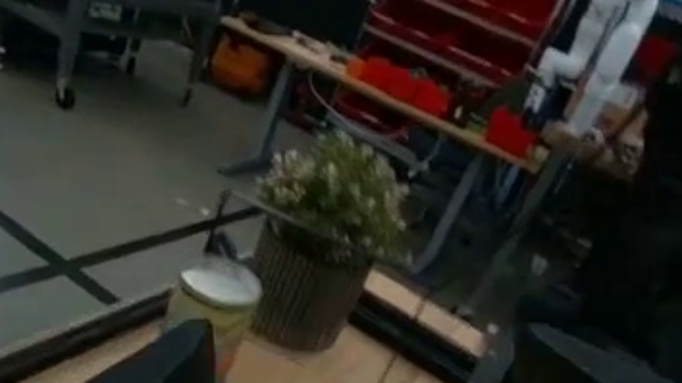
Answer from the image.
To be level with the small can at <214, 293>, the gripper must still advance 34.2 cm.
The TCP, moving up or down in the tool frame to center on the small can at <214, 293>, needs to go 14.1 cm down.
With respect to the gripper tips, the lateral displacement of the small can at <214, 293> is 9.2 cm to the left.
